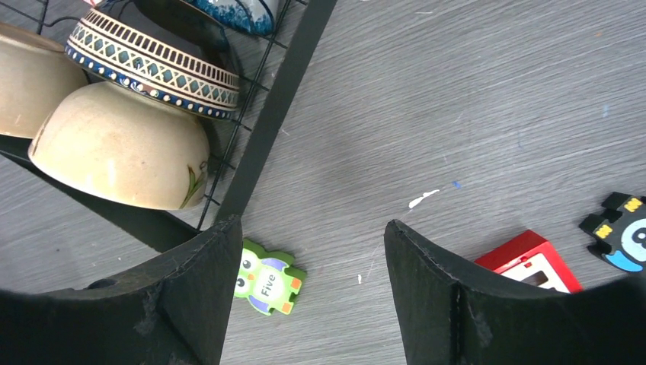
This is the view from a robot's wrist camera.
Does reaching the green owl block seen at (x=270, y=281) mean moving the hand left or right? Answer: My answer: left.
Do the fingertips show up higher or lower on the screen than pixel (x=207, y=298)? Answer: The fingertips are higher in the picture.
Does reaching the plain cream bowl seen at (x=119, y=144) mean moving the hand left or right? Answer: My answer: left.
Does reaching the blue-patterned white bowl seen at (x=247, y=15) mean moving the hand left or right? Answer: My answer: left.
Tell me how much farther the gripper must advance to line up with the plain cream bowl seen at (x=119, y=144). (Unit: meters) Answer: 0.064m from the fingertips.
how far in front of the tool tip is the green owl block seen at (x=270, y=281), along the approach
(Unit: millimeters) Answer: About 40mm, forward only.
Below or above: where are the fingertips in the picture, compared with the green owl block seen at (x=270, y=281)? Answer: In the picture, the fingertips are above the green owl block seen at (x=270, y=281).
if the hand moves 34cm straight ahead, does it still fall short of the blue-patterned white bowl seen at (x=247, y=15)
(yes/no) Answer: no
